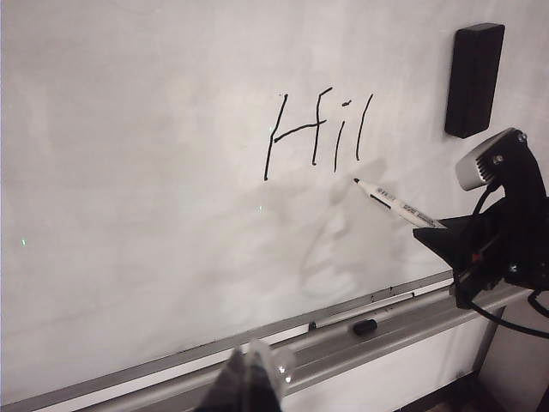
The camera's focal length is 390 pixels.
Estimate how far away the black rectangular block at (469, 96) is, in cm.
43.1
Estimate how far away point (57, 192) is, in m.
0.311
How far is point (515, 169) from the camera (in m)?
0.299
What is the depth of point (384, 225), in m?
0.522
